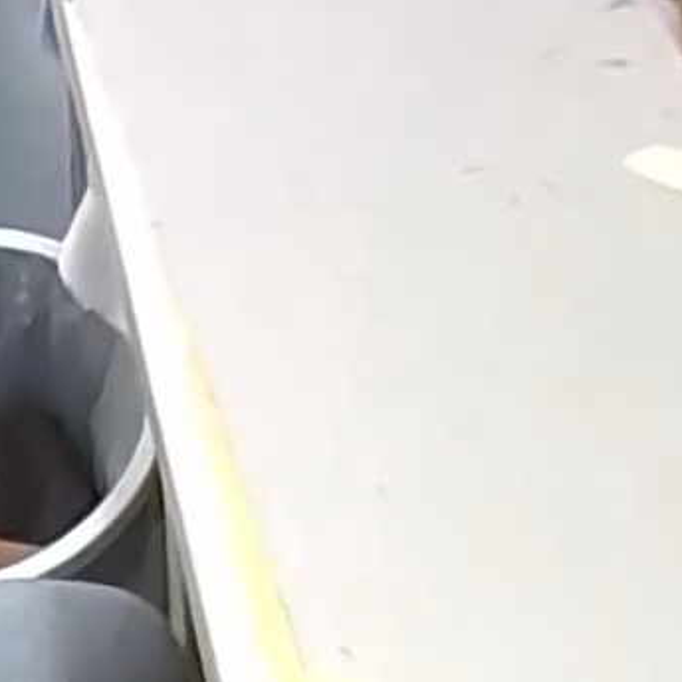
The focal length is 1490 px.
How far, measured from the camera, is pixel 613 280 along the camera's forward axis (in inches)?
14.09

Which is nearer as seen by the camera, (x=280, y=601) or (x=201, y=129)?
(x=280, y=601)

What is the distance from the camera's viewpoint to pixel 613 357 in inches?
13.58

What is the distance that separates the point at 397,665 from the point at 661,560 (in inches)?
2.41

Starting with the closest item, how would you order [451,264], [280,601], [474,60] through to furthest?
[280,601] < [451,264] < [474,60]

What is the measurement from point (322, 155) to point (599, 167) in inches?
2.77

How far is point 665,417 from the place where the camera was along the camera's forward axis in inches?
13.26

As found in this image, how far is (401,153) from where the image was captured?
378 mm

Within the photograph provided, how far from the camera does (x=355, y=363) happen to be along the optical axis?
0.34 metres

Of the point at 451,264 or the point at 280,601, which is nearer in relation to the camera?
the point at 280,601

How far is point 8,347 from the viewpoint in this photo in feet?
3.29

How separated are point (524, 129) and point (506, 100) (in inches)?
0.47

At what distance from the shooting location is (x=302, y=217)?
365mm

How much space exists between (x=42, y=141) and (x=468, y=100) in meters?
1.42

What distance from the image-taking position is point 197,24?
0.41 metres

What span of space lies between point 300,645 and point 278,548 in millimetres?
22

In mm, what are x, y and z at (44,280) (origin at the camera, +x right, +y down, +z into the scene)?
(-192, -39, 959)

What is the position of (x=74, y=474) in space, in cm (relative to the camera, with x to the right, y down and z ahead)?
(-17.9, 9.0, 100.6)

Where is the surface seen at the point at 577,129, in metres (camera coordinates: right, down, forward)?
(0.061, -0.055, 0.387)

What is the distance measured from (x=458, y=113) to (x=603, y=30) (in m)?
0.06

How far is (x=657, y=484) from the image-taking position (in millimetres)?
326

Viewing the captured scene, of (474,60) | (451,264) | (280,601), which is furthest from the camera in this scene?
(474,60)
